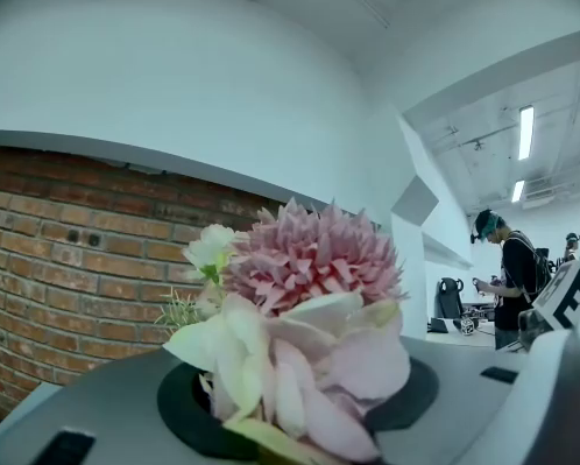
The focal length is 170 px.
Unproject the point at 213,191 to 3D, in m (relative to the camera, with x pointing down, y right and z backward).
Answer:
(-0.134, -0.248, -0.545)

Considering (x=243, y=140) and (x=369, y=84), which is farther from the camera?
(x=369, y=84)

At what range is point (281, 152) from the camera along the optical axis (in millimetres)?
552

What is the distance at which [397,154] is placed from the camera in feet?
2.496

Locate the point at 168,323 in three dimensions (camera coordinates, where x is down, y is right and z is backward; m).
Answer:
(0.245, -0.335, -0.393)

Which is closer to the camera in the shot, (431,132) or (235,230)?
(235,230)

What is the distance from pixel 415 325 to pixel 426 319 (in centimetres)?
18.3

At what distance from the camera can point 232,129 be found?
47.2 cm

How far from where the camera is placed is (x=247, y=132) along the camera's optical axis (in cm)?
49.7

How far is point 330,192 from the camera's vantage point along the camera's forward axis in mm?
637

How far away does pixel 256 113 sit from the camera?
530 mm

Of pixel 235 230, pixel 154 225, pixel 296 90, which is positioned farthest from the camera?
pixel 296 90

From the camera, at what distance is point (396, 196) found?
0.751 meters

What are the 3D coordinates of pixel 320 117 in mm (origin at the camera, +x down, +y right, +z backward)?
(-526, 137, -718)

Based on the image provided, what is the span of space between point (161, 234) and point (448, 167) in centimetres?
378.2

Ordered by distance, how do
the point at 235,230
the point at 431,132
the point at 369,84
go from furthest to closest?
the point at 431,132 → the point at 369,84 → the point at 235,230

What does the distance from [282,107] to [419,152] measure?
804mm

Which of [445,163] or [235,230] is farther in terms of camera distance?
[445,163]

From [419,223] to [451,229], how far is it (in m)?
1.424

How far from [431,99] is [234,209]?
1.253m

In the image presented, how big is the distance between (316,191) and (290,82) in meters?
0.556

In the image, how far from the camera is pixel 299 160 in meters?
0.588

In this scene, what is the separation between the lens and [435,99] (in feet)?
2.361
